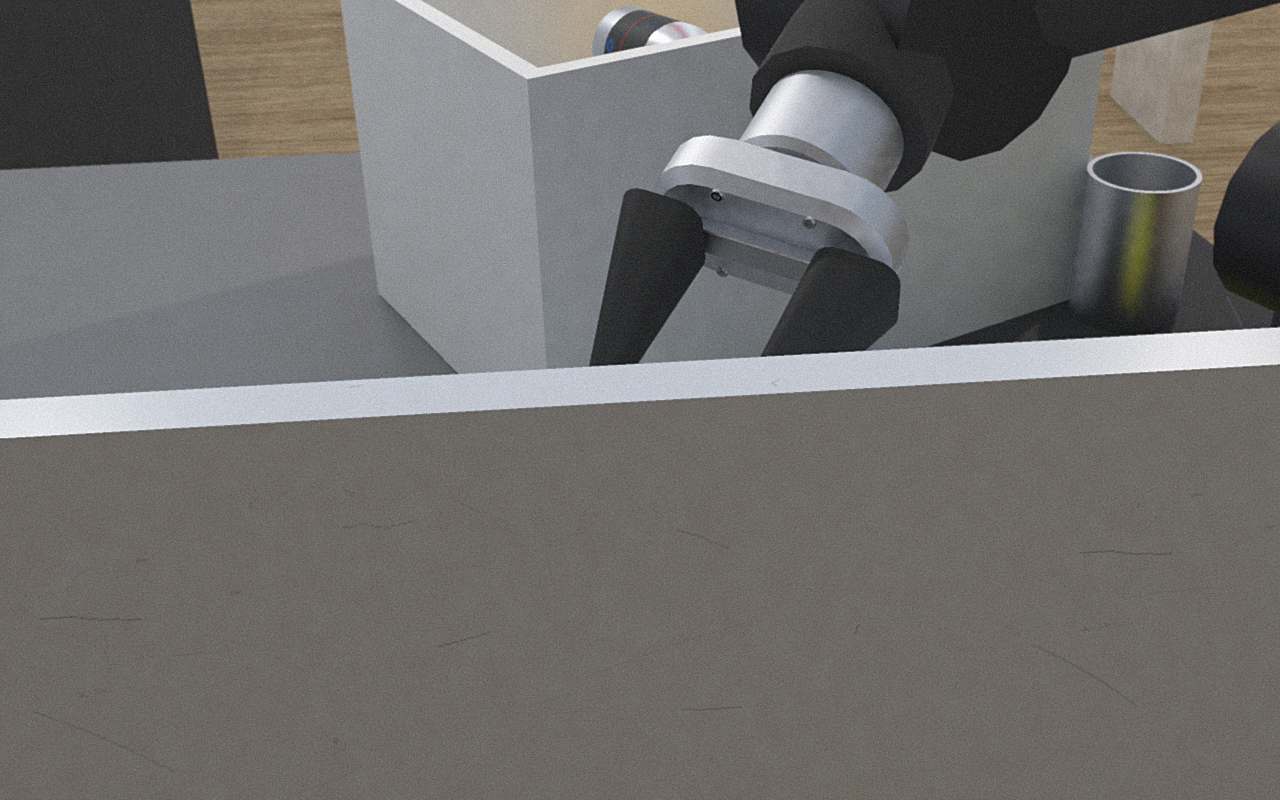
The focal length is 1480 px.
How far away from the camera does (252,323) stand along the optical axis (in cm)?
97.0

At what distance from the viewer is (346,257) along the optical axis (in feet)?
3.461

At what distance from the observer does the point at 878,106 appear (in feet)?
1.718

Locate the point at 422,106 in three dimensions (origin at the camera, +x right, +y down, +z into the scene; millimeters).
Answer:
(-122, -164, 827)

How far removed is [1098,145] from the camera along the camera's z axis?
376.4 centimetres

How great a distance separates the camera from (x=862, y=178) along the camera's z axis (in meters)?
0.497

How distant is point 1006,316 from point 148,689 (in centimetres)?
65.3

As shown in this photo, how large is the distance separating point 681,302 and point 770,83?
0.261m

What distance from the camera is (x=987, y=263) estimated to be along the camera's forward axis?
0.910 metres

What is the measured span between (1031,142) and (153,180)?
70.0cm

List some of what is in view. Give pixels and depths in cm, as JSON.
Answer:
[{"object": "mug", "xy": [1133, 242], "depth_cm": 89.1}]

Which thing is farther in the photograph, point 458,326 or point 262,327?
point 262,327

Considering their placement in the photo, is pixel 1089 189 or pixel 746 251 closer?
pixel 746 251

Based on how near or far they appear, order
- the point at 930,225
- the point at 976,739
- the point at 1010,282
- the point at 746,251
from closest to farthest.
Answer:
the point at 976,739, the point at 746,251, the point at 930,225, the point at 1010,282

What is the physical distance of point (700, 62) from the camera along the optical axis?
73.9 centimetres

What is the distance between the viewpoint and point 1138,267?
0.898 m

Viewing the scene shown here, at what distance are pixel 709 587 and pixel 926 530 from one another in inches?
2.49

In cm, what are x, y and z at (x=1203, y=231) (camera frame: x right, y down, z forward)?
(125.9, -37.7, 329.7)
